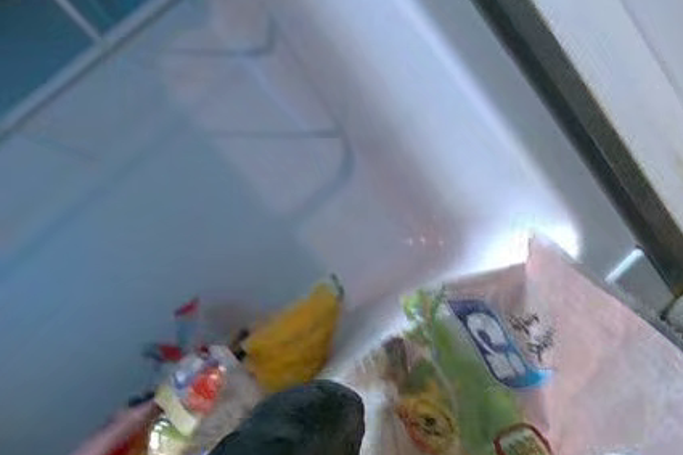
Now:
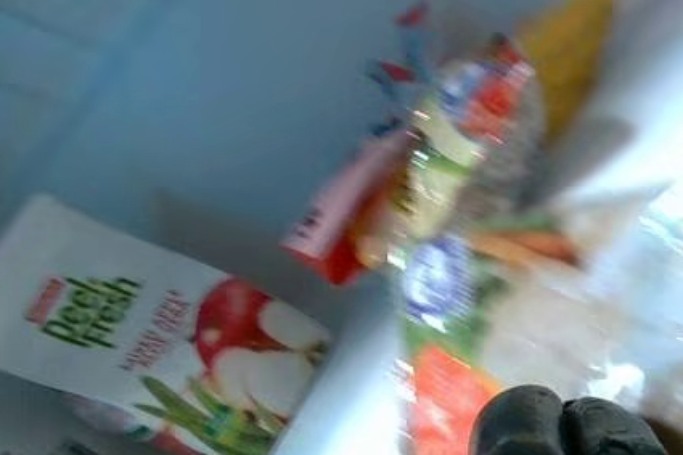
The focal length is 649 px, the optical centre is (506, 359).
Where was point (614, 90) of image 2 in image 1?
[330, 369]
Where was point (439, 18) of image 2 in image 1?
[211, 309]
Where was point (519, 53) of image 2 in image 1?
[249, 346]
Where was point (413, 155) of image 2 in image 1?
[154, 424]
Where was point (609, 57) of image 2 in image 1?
[338, 341]
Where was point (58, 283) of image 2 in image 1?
out of view
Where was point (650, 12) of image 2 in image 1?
[369, 309]
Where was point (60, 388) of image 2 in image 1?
out of view
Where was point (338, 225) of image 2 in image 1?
out of view
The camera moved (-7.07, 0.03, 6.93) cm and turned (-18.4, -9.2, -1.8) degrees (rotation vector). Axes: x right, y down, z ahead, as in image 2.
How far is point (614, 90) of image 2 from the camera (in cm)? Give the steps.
Match in image 1: (330, 369)
Lens distortion: small
Corrected for the turn = (330, 369) rotated by (18.4, 9.2, 1.8) degrees = (436, 153)
Shift in x = 436 − 614 = -178 px
Pixels from centre = 436 − 506 = -70 px
Depth = (focal length × move right − pixels from centre × move ahead) ÷ shift = (649 × (-7.07) − (-70) × 6.93) ÷ (-178) = (-4588.43 − (-485.1)) ÷ (-178) = -4103.33 ÷ (-178) = 23.1 cm
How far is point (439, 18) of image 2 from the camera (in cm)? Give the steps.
Match in image 1: (211, 309)
Lens distortion: small
Corrected for the turn = (211, 309) rotated by (18.4, 9.2, 1.8) degrees = (317, 88)
Shift in x = 317 − 439 = -122 px
Pixels from centre = 317 − 506 = -189 px
Depth = (focal length × move right − pixels from centre × move ahead) ÷ shift = (649 × (-7.07) − (-189) × 6.93) ÷ (-122) = (-4588.43 − (-1309.77)) ÷ (-122) = -3278.66 ÷ (-122) = 26.9 cm
